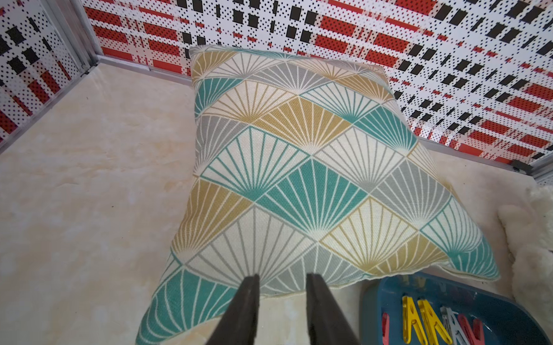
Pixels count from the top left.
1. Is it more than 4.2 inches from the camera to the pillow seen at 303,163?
yes
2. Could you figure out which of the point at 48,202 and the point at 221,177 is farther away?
the point at 48,202
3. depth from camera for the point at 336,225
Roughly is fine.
8 inches
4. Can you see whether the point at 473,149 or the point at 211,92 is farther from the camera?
the point at 473,149
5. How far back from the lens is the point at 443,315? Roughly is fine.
13 inches
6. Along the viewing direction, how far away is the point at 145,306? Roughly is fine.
10 inches
